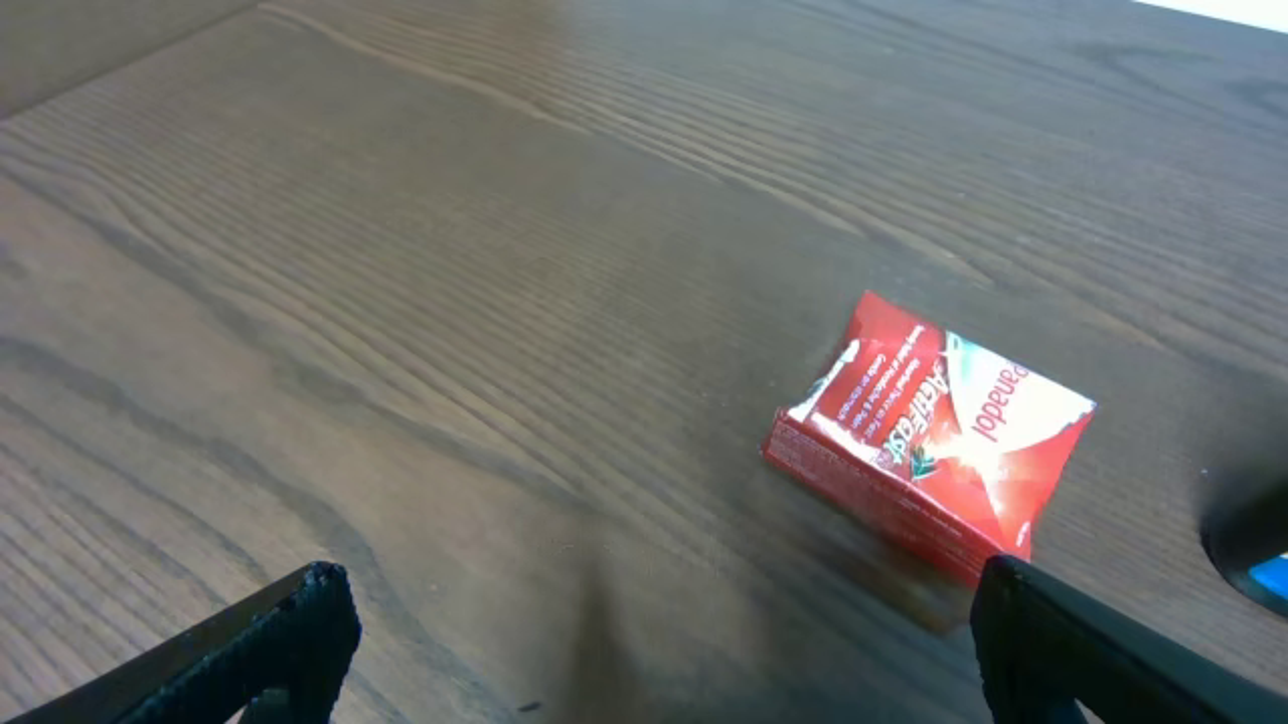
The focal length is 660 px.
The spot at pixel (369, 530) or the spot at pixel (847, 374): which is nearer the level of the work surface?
spot at pixel (369, 530)
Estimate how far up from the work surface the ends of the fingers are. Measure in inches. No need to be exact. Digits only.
4
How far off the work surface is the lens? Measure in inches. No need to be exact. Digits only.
8
